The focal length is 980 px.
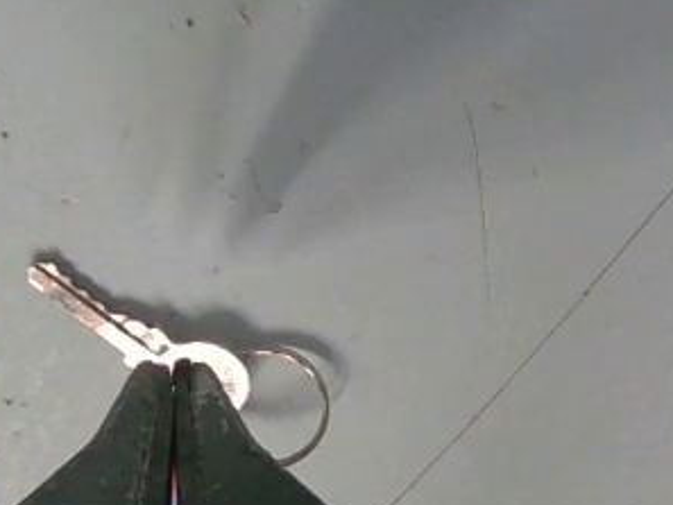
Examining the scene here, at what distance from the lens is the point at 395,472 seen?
7.33 inches

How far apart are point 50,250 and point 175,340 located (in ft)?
0.09

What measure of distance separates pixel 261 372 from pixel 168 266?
27mm

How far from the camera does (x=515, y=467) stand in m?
0.19

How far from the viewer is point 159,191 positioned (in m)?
0.15

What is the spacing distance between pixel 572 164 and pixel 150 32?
2.73 inches

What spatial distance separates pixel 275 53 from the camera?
0.483 ft

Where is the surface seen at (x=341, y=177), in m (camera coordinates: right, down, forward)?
(0.000, -0.012, 0.157)

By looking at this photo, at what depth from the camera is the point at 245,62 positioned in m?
0.15

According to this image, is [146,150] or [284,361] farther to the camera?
[284,361]

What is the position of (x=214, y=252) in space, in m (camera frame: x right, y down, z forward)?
(-0.021, 0.000, 0.161)

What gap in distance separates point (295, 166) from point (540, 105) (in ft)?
0.13

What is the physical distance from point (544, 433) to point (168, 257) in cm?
7.7

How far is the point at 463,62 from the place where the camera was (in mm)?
152

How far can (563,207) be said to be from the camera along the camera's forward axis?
0.17 metres

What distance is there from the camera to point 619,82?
15.7cm

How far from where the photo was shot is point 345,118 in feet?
0.50

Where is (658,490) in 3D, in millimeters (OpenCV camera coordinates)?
(60, 45, 195)

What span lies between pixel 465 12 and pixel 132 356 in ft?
0.26
